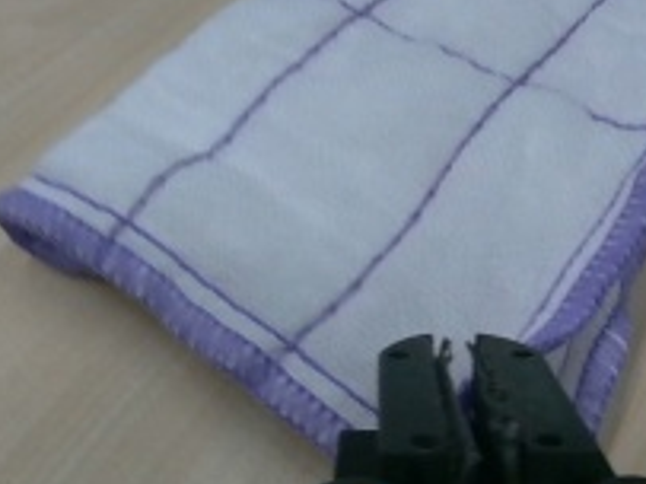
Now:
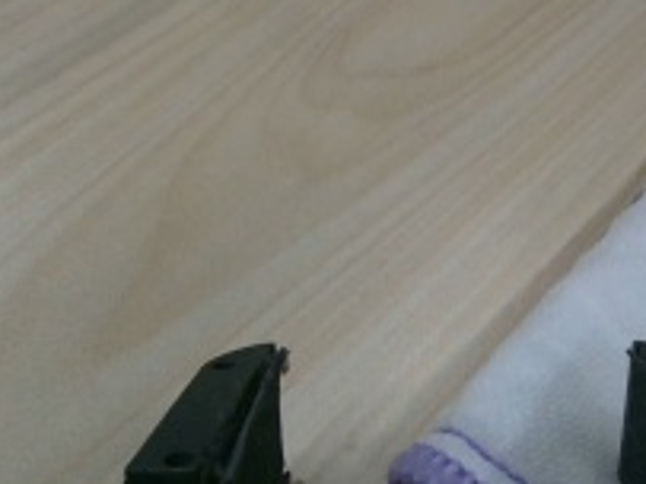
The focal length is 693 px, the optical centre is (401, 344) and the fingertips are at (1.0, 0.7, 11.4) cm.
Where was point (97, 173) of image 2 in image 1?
out of view
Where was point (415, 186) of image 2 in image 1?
[70, 63]
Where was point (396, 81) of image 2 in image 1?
out of view
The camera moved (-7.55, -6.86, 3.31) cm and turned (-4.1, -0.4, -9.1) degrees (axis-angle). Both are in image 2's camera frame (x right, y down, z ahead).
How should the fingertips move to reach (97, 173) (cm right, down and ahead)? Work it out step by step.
Match in image 1: out of view, so can't triangulate
Depth by eye ≈ 14.8 cm
Right of the camera = (x − centre x) × depth ÷ focal length = (97 − 401) × 14.8 ÷ 693 = -6.5 cm
Down from the camera = (y − centre y) × depth ÷ focal length = (173 − 344) × 14.8 ÷ 693 = -3.7 cm
Offset = (right, down, depth) − fingertips = (-6.5, -3.7, 14.8) − (1.0, 0.7, 11.4) = (-7.5, -4.4, 3.4) cm
If I closed now, would that point be between the fingertips? no
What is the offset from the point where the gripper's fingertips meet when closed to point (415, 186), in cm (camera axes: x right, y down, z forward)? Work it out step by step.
Match in image 1: (70, 63)
Lens distortion: small
With the camera's turn undone = (70, 63) rotated by (4.1, 0.4, 9.1) degrees = (118, -46)
Disparity in x = 118 − 415 = -297 px
Pixels from centre = 118 − 401 = -283 px
Depth = (focal length × move right − pixels from centre × move ahead) ÷ disparity = (693 × (-7.55) − (-283) × 3.31) ÷ (-297) = (-5232.15 − (-936.73)) ÷ (-297) = -4295.42 ÷ (-297) = 14.5 cm
Right of the camera = (x − centre x) × depth ÷ focal length = (415 − 401) × 14.5 ÷ 693 = 0.3 cm
Down from the camera = (y − centre y) × depth ÷ focal length = (186 − 344) × 14.5 ÷ 693 = -3.3 cm
Offset = (right, down, depth) − fingertips = (0.3, -3.3, 14.5) − (1.0, 0.7, 11.4) = (-0.7, -4.0, 3.1) cm
If I closed now, would that point be between the fingertips? no
